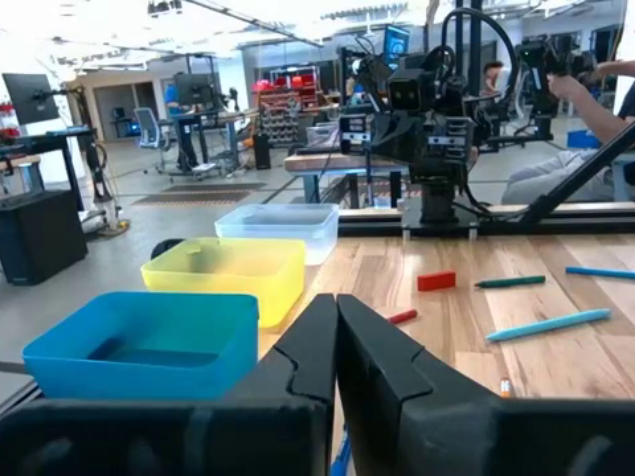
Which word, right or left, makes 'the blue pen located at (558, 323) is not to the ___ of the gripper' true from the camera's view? left
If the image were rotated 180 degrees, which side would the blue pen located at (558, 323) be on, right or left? left
